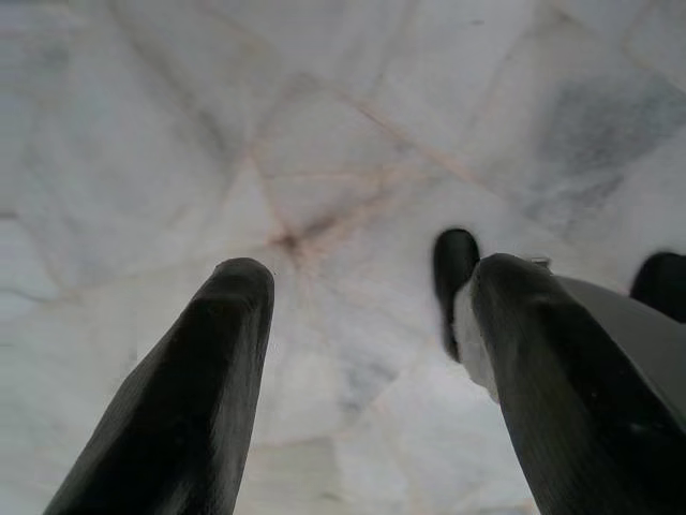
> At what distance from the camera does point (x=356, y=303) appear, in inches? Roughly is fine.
26 in
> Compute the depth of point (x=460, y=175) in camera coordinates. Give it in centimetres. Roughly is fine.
62 cm
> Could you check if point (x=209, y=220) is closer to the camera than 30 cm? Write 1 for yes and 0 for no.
0
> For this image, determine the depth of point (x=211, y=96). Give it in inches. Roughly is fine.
25 in
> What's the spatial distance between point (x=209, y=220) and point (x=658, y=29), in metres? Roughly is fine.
0.68 m
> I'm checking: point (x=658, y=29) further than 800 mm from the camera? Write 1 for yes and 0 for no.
0
